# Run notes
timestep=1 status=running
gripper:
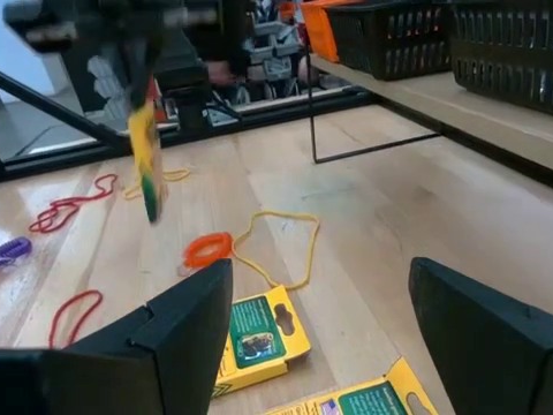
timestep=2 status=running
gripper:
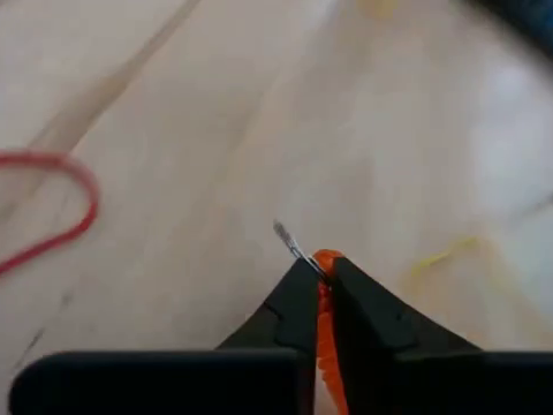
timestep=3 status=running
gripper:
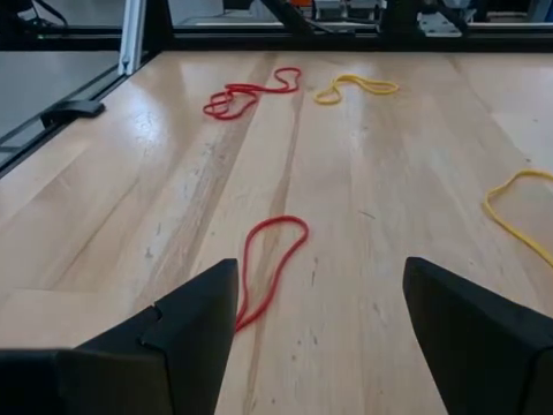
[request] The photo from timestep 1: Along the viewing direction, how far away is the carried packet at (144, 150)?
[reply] 31.6 cm
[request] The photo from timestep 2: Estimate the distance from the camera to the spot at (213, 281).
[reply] 11.6 cm
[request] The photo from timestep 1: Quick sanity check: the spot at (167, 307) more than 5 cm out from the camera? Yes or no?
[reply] yes
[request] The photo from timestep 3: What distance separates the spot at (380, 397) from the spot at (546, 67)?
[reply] 51.3 cm
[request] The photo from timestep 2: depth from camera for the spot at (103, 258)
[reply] 10.5 cm
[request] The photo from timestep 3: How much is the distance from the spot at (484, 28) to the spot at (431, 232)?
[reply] 48.0 cm
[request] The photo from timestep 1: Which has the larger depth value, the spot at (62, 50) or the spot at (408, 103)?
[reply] the spot at (62, 50)
